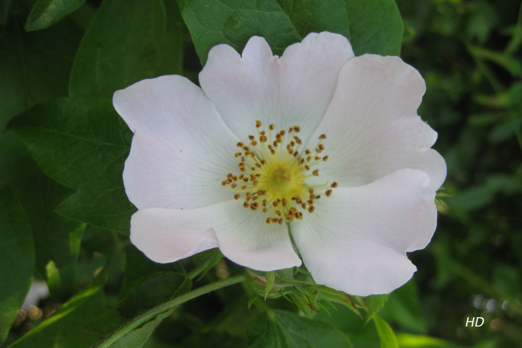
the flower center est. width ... 16 mm
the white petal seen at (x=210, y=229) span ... 23 mm
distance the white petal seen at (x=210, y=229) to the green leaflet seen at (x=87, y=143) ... 26 mm
